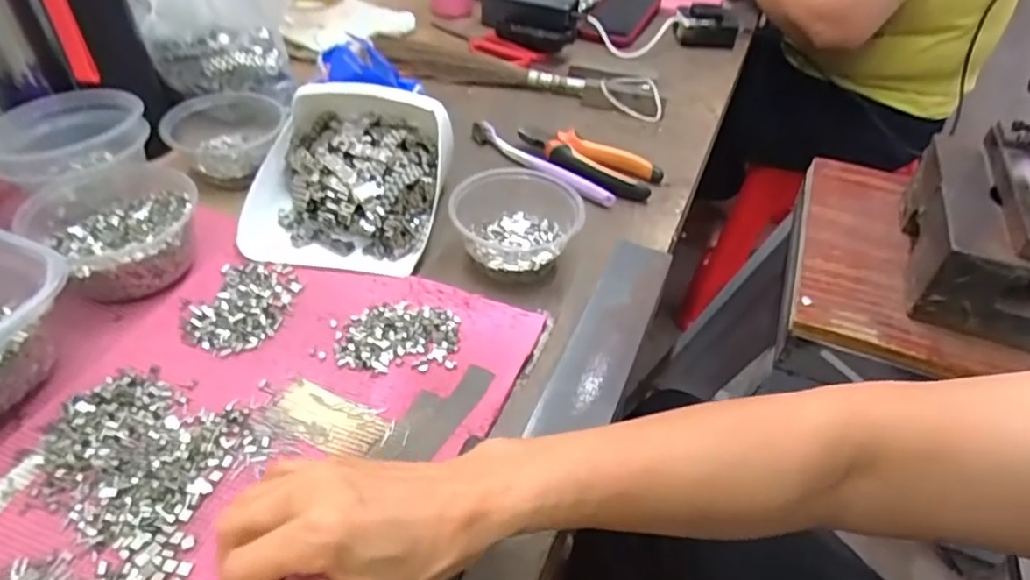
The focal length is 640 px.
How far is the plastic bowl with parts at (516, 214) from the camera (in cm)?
53.6
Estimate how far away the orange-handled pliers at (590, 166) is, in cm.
64.5
